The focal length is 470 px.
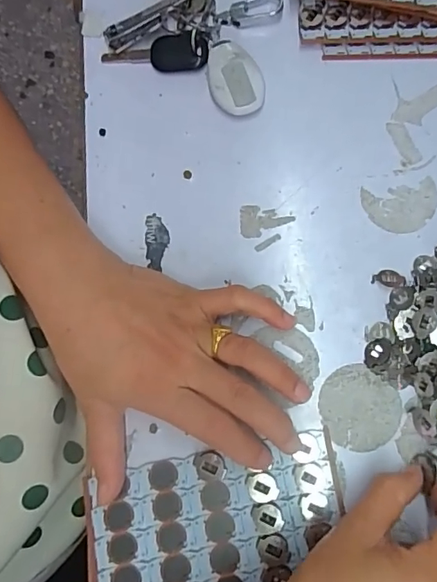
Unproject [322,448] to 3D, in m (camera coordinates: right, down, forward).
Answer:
(0.069, 0.100, 0.299)

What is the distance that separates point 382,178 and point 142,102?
0.608ft

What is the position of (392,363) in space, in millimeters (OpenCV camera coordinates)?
(116, 47, 296)

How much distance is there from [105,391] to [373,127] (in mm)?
254

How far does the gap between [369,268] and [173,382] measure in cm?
15.0

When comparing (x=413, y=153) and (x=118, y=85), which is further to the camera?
(x=118, y=85)

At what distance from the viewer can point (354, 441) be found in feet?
0.98

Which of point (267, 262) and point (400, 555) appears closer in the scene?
point (400, 555)

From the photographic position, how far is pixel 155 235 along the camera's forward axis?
0.33 metres

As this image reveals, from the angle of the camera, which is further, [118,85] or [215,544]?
[118,85]

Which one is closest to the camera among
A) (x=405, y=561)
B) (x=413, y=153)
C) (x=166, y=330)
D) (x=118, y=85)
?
(x=405, y=561)

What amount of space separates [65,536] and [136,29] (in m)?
0.38

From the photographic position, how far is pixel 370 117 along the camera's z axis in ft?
1.06

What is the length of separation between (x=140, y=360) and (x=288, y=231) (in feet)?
0.43

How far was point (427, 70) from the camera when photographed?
12.73 inches

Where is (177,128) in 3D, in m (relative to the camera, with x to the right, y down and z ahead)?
(-0.028, -0.121, 0.343)

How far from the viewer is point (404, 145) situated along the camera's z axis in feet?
1.05

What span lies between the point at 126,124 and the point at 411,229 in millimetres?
221

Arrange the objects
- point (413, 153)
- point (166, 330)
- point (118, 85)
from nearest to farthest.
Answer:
point (166, 330)
point (413, 153)
point (118, 85)

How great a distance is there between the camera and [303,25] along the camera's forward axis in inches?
12.96

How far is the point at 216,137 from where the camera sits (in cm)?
33.7

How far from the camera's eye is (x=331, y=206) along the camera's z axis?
12.57 inches

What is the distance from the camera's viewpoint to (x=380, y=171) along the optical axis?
0.32 m
